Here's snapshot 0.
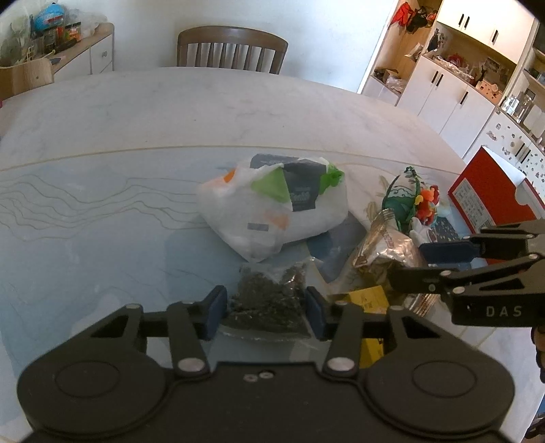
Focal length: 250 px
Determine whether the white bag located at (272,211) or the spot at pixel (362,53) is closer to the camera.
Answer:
It looks like the white bag located at (272,211) is nearer.
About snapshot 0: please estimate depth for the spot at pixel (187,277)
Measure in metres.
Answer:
Maybe 0.171 m.
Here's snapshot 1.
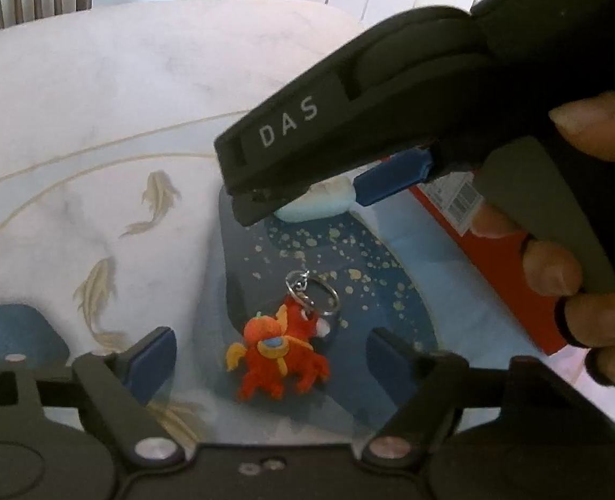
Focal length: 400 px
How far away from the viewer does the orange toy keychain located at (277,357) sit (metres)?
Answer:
0.152 m, roughly.
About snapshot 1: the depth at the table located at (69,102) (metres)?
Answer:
Close to 0.246 m.
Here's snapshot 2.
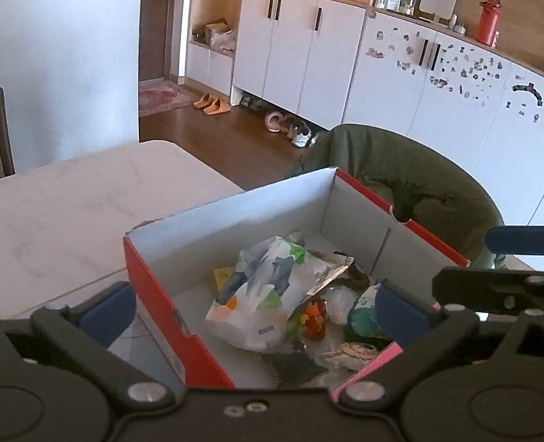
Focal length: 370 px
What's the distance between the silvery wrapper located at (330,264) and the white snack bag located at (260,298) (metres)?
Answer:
It's about 0.128 m.
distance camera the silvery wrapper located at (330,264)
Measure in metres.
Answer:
I'd estimate 0.419 m.
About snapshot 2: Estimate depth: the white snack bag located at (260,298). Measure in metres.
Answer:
Depth: 0.318 m.
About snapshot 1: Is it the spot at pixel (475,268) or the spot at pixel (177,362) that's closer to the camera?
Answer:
The spot at pixel (177,362), it seems.
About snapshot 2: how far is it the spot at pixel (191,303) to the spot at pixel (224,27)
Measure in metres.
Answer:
Best guess: 2.806 m.
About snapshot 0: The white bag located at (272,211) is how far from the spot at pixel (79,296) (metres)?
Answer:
~0.154 m
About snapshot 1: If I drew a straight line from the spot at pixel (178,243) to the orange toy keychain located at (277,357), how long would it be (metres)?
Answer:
Roughly 0.081 m.
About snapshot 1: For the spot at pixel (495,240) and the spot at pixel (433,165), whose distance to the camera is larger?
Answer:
the spot at pixel (495,240)
